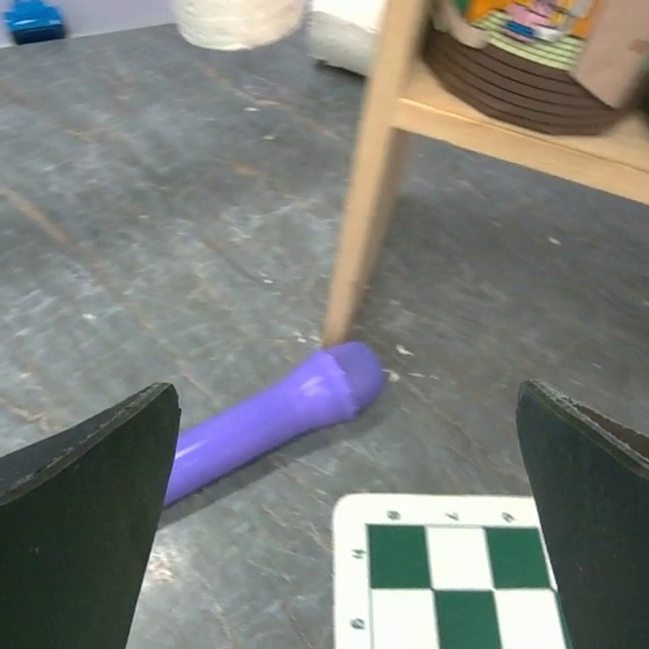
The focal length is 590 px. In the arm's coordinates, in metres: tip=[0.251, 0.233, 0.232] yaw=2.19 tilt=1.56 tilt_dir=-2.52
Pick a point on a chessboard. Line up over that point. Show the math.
Chessboard: at (445, 578)
Going straight down, the gripper lands at: (285, 606)
Offset right in the image ≈ 0.092 m
Offset up in the image ≈ 0.019 m
Image right, in the arm's axes = (cos(yaw), sin(yaw)) = (cos(2.19), sin(2.19)) = (-0.580, 0.814)
Image up, in the arm's axes = (-sin(yaw), cos(yaw)) = (-0.814, -0.580)
Move = offset right × image right + offset up × image up = 0.092 × (-0.580, 0.814) + 0.019 × (-0.814, -0.580) = (-0.069, 0.064) m
New position = tip + move = (0.251, 0.233) + (-0.069, 0.064) = (0.182, 0.297) m
Length of the move = √((-0.069)² + 0.064²) = 0.094 m
Lined up before moving (within 0.02 m)? 0.094 ≥ 0.02, so no
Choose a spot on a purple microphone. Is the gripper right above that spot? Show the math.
Purple microphone: at (333, 384)
Going straight down, the gripper lands at: (285, 606)
Offset right in the image ≈ 0.017 m
Offset up in the image ≈ 0.117 m
Image right, in the arm's axes = (cos(yaw), sin(yaw)) = (cos(2.19), sin(2.19)) = (-0.580, 0.814)
Image up, in the arm's axes = (-sin(yaw), cos(yaw)) = (-0.814, -0.580)
Move = offset right × image right + offset up × image up = 0.017 × (-0.580, 0.814) + 0.117 × (-0.814, -0.580) = (-0.105, -0.054) m
New position = tip + move = (0.251, 0.233) + (-0.105, -0.054) = (0.146, 0.179) m
Length of the move = √((-0.105)² + (-0.054)²) = 0.118 m
Lined up (within 0.02 m)? 0.118 ≥ 0.02, so no
